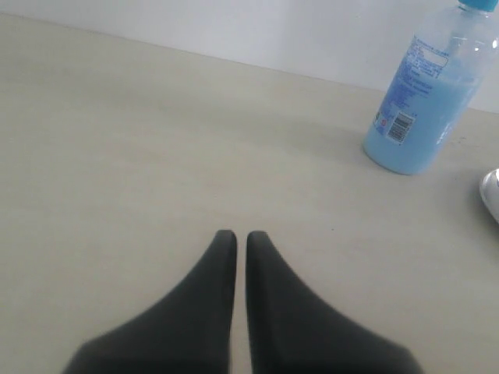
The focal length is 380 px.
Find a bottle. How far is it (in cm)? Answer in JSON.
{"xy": [453, 51], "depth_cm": 40.1}
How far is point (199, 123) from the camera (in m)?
0.490
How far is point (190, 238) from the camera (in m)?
0.336
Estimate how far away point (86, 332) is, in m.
0.257
